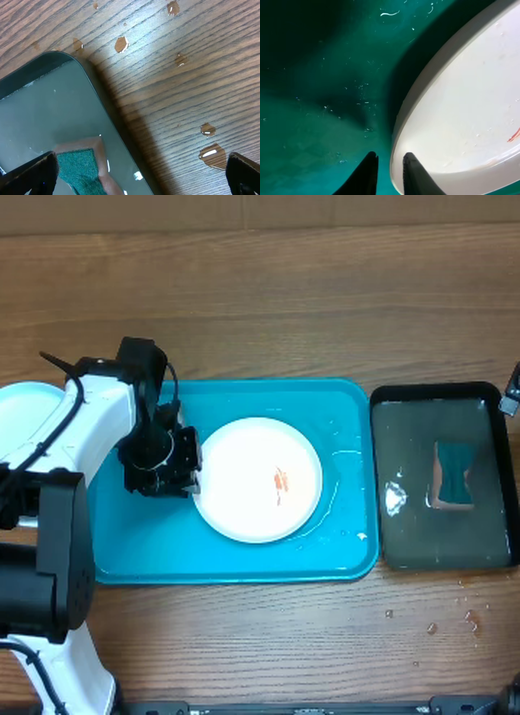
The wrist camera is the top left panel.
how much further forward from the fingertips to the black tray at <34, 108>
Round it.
Looks like 0.10 metres.
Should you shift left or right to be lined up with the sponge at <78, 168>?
I'm going with left.
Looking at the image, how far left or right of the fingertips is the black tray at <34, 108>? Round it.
Roughly 0.12 metres to the left for the black tray at <34, 108>.
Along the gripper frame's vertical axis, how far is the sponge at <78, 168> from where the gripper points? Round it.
Looks like 0.08 metres down.
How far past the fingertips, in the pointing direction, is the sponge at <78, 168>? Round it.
Still 0.07 metres.
